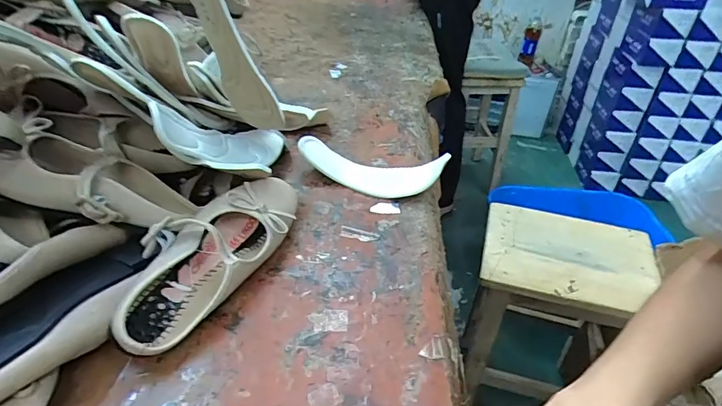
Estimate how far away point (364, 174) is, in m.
0.587
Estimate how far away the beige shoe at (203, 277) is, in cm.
45.1
